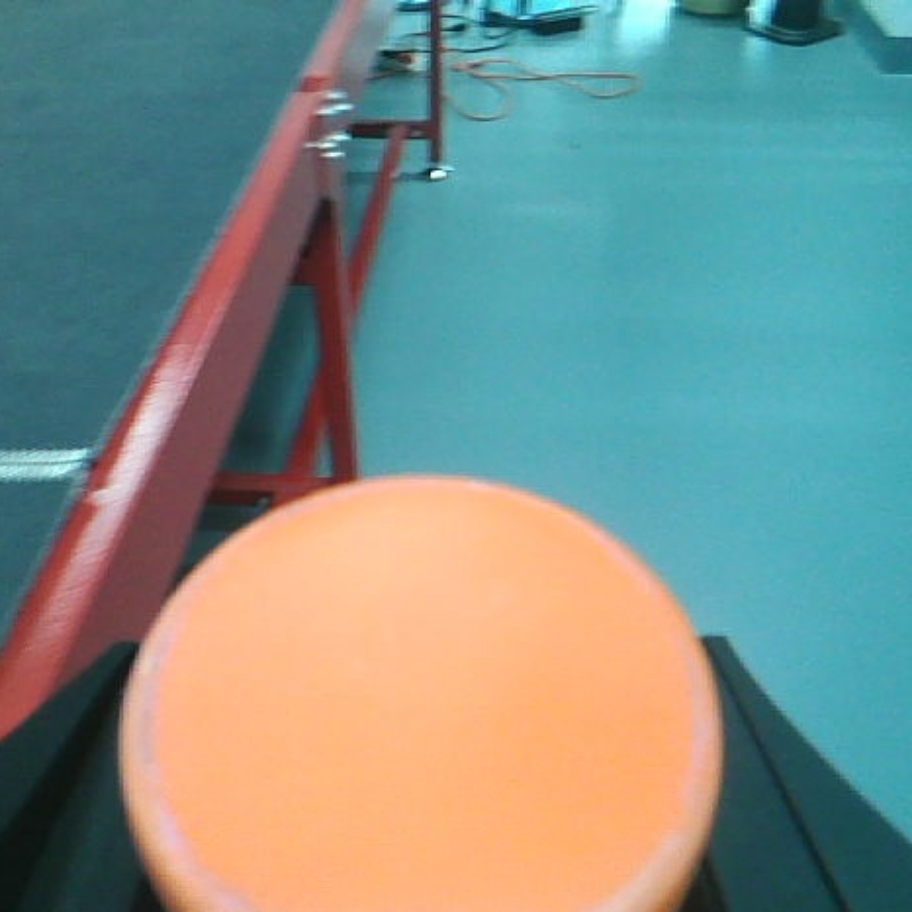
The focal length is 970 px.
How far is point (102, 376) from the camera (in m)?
0.674
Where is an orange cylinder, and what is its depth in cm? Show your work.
Location: (419, 713)
Endpoints: (124, 708), (715, 708)
Apparent span = 715 - 124 = 591 px
Real span ≈ 5.3 cm
Depth = focal length · real span / apparent span = 970 · 5.3 / 591 = 8.7 cm
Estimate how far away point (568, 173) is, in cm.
247.0
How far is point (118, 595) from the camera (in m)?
0.566
